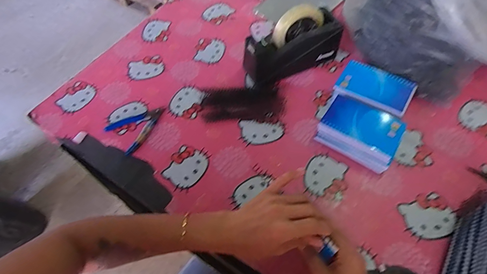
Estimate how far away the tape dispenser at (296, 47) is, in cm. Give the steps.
Edges: (243, 67), (341, 24)
Physical span across the line of sight ≈ 22.3 cm
Span in the image = √((341 − 243)² + (67 − 24)²) = 107 px
Focal length ≈ 300 px
Distance from the camera = focal length × physical span / span in the image = 300 × 22.3 / 107 = 62.5 cm
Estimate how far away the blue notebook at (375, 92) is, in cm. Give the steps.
Edges: (340, 74), (410, 102)
Physical span across the line of sight ≈ 14.4 cm
Span in the image = √((410 − 340)² + (102 − 74)²) = 75 px
Distance from the camera = focal length × physical span / span in the image = 300 × 14.4 / 75 = 57.6 cm
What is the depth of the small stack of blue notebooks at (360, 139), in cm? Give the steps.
Edges: (323, 114), (396, 151)
Physical span across the line of sight ≈ 14.9 cm
Span in the image = √((396 − 323)² + (151 − 114)²) = 82 px
Distance from the camera = focal length × physical span / span in the image = 300 × 14.9 / 82 = 54.5 cm
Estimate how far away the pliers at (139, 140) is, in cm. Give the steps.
Edges: (104, 129), (164, 108)
Physical span across the line of sight ≈ 12.9 cm
Span in the image = √((164 − 104)² + (129 − 108)²) = 64 px
Distance from the camera = focal length × physical span / span in the image = 300 × 12.9 / 64 = 60.5 cm
